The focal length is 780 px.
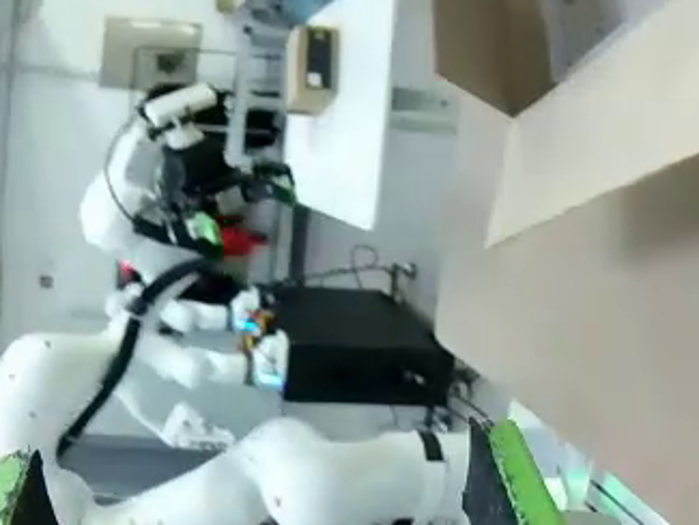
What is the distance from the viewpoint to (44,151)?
4982 mm

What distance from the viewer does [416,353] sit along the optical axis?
273.9 cm

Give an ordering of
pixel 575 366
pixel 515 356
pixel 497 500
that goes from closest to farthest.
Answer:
1. pixel 497 500
2. pixel 575 366
3. pixel 515 356

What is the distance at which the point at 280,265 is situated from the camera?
5.54 m

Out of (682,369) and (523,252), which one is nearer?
(682,369)

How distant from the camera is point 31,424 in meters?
0.88

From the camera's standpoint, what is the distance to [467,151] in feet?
3.38

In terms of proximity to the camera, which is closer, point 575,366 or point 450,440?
point 575,366

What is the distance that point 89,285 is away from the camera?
5250 mm

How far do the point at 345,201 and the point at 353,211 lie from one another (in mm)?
66

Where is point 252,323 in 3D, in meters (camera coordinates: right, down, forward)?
(-0.358, 0.229, 2.917)

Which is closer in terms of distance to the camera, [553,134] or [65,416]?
[553,134]

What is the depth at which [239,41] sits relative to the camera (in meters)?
5.04

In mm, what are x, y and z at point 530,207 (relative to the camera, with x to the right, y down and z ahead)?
(142, -42, 605)

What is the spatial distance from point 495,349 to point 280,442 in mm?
272

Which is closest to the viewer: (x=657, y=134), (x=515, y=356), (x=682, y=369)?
(x=657, y=134)

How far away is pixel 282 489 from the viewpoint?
86.2 cm

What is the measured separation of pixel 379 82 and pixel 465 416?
5.062ft

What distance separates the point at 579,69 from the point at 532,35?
144 mm

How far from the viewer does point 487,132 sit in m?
0.98

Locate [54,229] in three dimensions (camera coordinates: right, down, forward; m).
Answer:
(-2.004, -0.231, 5.117)

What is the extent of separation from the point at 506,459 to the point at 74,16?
530.7 cm

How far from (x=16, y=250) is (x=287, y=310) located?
2.97m
